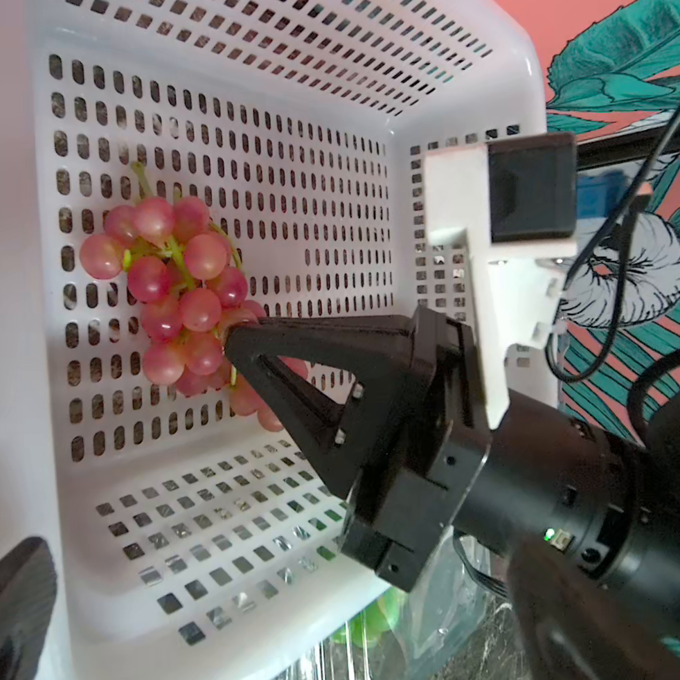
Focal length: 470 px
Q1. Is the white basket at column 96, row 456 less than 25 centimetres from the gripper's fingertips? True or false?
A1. True

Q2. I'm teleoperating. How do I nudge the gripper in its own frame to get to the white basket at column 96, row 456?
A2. Left by 8.3 centimetres, down by 7.1 centimetres, forward by 9.9 centimetres

